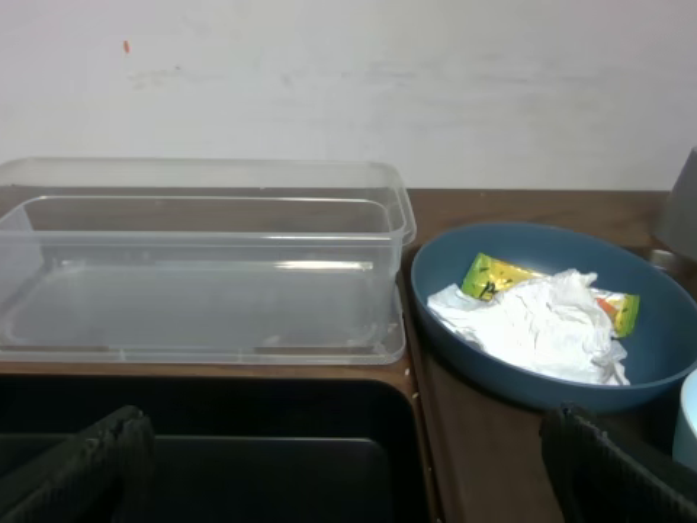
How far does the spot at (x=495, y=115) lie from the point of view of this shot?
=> 22.9 inches
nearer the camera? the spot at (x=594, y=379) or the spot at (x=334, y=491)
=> the spot at (x=334, y=491)
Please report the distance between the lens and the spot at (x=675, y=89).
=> 22.7 inches
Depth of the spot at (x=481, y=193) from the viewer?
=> 24.3 inches
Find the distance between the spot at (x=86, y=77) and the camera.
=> 21.2 inches
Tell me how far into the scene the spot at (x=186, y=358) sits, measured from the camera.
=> 13.4 inches
